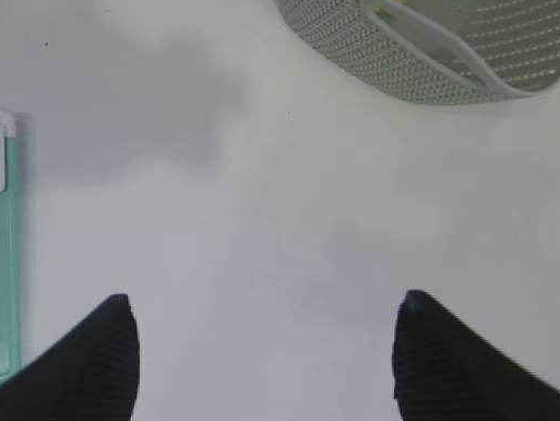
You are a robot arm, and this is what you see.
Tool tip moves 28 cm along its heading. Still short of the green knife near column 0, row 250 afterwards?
No.

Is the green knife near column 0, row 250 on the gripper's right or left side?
Left.

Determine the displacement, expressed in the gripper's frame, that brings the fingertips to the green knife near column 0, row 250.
Left 11.7 cm, down 4.9 cm, forward 11.4 cm.

